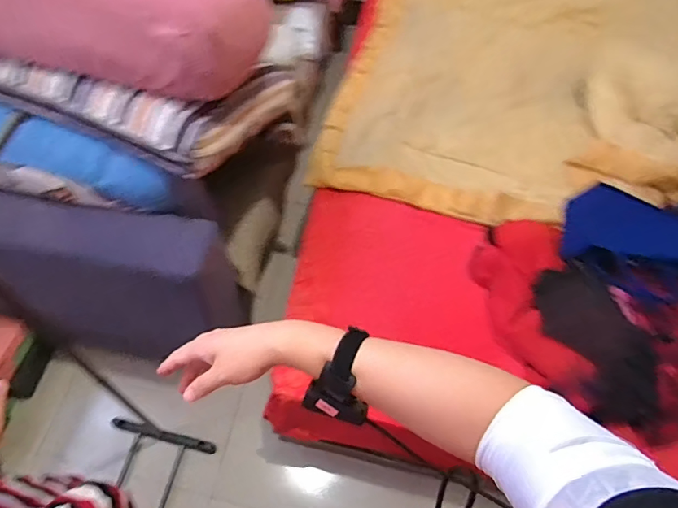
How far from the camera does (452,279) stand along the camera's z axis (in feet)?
4.465

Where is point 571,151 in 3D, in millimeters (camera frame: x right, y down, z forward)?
(749, -320, 1716)

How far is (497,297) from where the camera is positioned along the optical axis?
1.314m

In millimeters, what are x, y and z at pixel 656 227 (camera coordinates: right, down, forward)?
(869, -57, 1454)

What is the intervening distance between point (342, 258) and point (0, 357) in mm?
1122

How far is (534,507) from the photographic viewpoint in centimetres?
33.5

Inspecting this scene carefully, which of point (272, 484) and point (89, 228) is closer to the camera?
point (89, 228)

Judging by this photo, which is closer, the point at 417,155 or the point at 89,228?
the point at 89,228

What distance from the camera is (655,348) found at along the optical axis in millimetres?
1201

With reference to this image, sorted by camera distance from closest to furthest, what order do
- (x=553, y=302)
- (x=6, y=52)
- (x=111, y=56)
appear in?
(x=111, y=56)
(x=6, y=52)
(x=553, y=302)

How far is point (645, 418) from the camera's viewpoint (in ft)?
3.808

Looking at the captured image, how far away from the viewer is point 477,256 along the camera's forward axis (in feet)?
4.496

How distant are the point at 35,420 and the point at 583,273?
1.720 meters

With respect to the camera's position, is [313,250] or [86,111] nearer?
[86,111]

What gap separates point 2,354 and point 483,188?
1568 millimetres

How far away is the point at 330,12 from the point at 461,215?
1.154 meters

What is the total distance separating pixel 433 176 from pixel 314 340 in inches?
45.48

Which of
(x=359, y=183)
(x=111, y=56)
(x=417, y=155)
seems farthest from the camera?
(x=417, y=155)

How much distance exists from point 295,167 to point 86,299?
95.4cm

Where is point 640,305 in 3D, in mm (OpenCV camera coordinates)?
(759, 143, 1300)

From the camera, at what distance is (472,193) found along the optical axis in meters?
1.458

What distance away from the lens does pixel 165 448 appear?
137.7cm

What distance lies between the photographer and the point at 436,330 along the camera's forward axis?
132.1 centimetres
